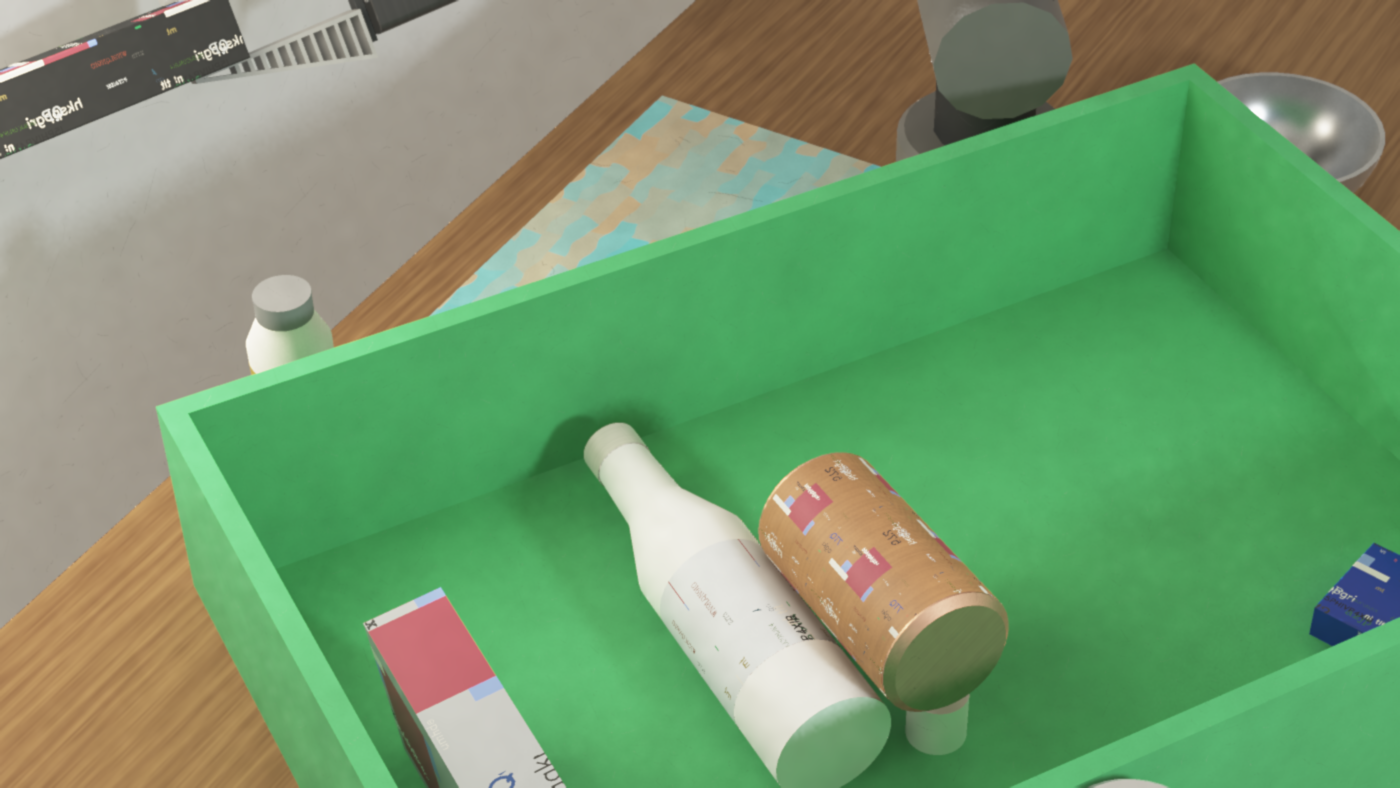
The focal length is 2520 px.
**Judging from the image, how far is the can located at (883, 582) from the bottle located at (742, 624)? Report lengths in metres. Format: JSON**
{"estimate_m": 0.08}

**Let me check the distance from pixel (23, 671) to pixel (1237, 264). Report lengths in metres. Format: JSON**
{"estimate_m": 0.68}

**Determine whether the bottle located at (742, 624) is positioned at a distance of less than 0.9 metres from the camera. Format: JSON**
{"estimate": false}

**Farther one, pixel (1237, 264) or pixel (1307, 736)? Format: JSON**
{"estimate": "pixel (1237, 264)"}

